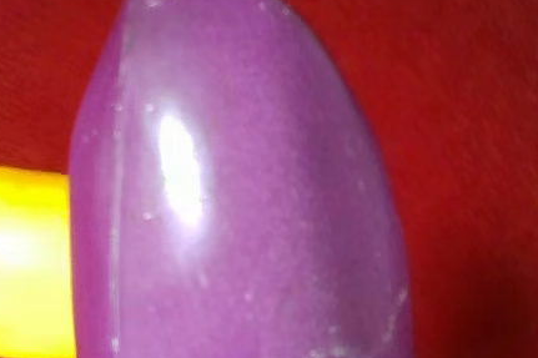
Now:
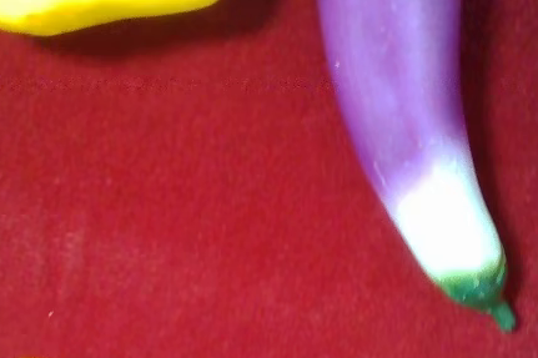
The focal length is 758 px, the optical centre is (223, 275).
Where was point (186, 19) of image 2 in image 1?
hidden
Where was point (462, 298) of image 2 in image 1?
out of view
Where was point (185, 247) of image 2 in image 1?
out of view
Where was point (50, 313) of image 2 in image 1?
out of view
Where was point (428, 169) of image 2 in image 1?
out of view
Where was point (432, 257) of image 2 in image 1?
out of view
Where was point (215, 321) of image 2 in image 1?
out of view
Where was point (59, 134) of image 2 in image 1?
out of view
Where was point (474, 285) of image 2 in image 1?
out of view
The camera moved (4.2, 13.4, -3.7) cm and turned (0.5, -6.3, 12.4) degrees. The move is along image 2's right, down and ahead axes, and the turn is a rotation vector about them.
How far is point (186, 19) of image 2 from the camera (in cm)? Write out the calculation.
Same point in image 1: hidden, so can't triangulate
Depth ≈ 31.1 cm
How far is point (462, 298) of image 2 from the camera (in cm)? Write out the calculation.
Same point in image 1: out of view, so can't triangulate
Depth ≈ 29.1 cm
